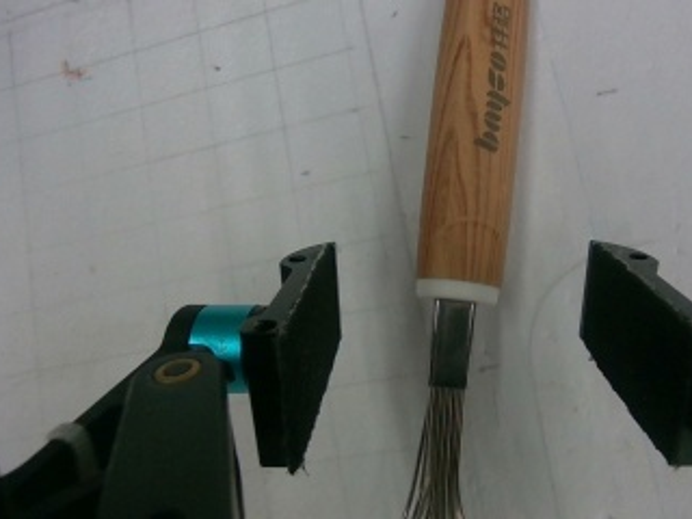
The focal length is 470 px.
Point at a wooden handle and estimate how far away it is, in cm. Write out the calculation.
Location: (485, 27)
Opposite edges: (428, 143), (516, 152)
Span in pixels = √((516 − 428)² + (152 − 143)²) = 88 px
Physical span ≈ 2.1 cm
Distance = focal length × physical span / span in pixels = 470 × 2.1 / 88 = 11.2 cm
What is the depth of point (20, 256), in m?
0.154
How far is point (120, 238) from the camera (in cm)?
14.8
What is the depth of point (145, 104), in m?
0.151
